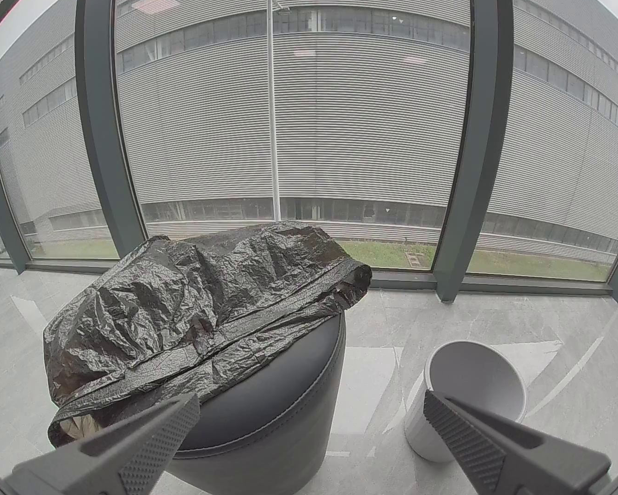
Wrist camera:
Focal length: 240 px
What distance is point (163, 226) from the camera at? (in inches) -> Around 42 in.
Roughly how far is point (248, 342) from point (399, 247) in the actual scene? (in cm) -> It comes to 94 cm.
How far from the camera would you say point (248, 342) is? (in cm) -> Depth: 19 cm.
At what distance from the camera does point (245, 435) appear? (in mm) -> Roughly 137 mm.
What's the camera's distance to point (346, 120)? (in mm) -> 799 mm from the camera.
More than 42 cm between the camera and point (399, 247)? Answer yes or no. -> yes
